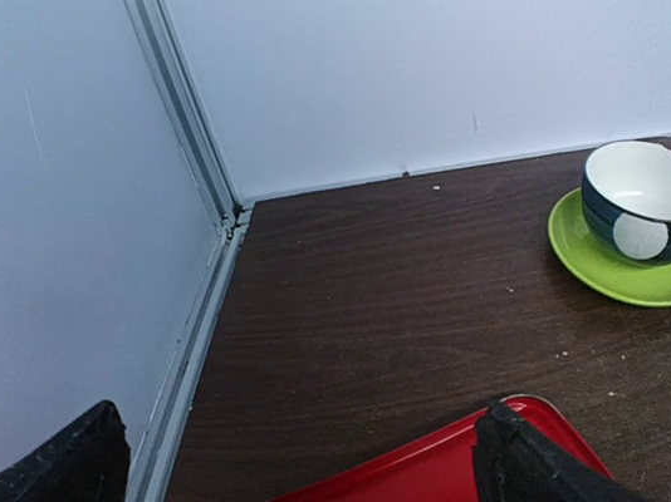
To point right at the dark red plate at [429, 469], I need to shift 0.071 meters right and 0.121 meters down.
